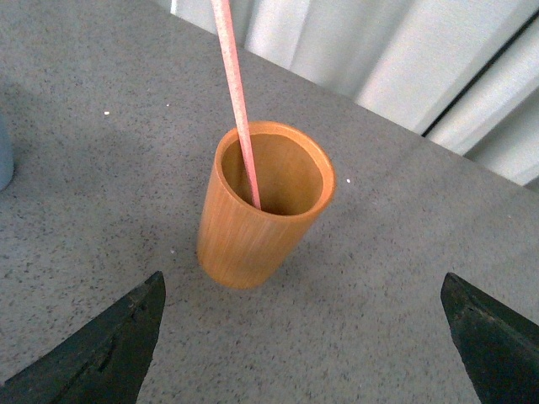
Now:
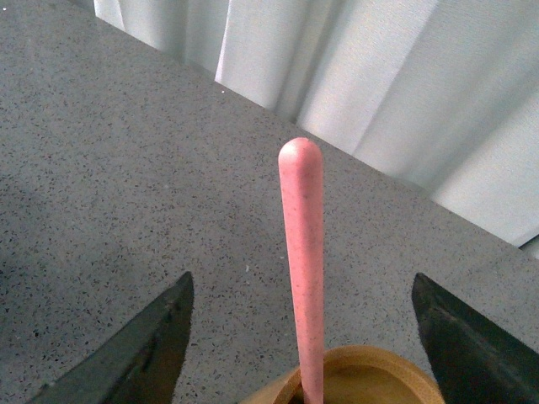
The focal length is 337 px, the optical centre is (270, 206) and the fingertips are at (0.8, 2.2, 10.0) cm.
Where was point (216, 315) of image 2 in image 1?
[191, 171]
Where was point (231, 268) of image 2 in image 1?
[198, 143]
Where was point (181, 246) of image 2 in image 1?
[160, 130]
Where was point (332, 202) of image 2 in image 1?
[273, 102]
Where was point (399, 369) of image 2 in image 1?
[296, 135]
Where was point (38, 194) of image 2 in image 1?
[43, 96]
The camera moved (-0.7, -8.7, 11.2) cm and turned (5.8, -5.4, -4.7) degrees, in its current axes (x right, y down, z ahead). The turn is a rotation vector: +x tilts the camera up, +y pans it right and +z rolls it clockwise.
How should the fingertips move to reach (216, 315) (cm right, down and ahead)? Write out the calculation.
In image 1: (191, 171)
Lens distortion: small
Without the rotation = (191, 171) rotated by (-5.8, 5.4, 4.7) degrees = (226, 201)
Parallax in y = 201 - 315 = -114 px
Pixels from centre = 201 - 206 = -5 px
Depth = (focal length * move down - pixels from centre * move ahead) / parallax = (337 * (-8.7) - (-5) * 11.2) / (-114) = (-2931.9 - (-56)) / (-114) = -2875.9 / (-114) = 25.2 cm
Right of the camera = (x - centre x) * depth / focal length = (216 - 270) * 25.2 / 337 = -4.0 cm
Down from the camera = (y - centre y) * depth / focal length = (315 - 206) * 25.2 / 337 = 8.2 cm
Offset = (right, down, depth) - fingertips = (-4.0, 8.2, 25.2) - (0.8, 2.2, 10.0) = (-4.8, 6.0, 15.2) cm
If I closed now, would that point be between the fingertips? no
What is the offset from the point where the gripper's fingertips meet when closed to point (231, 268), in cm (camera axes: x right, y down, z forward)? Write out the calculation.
In image 1: (198, 143)
Lens distortion: small
Without the rotation = (198, 143) rotated by (-5.8, 5.4, 4.7) degrees = (235, 174)
Parallax in y = 174 - 268 = -94 px
Pixels from centre = 174 - 206 = -32 px
Depth = (focal length * move down - pixels from centre * move ahead) / parallax = (337 * (-8.7) - (-32) * 11.2) / (-94) = (-2931.9 - (-358.4)) / (-94) = -2573.5 / (-94) = 27.4 cm
Right of the camera = (x - centre x) * depth / focal length = (231 - 270) * 27.4 / 337 = -3.2 cm
Down from the camera = (y - centre y) * depth / focal length = (268 - 206) * 27.4 / 337 = 5.0 cm
Offset = (right, down, depth) - fingertips = (-3.2, 5.0, 27.4) - (0.8, 2.2, 10.0) = (-4.0, 2.8, 17.4) cm
If I closed now, would that point be between the fingertips? no
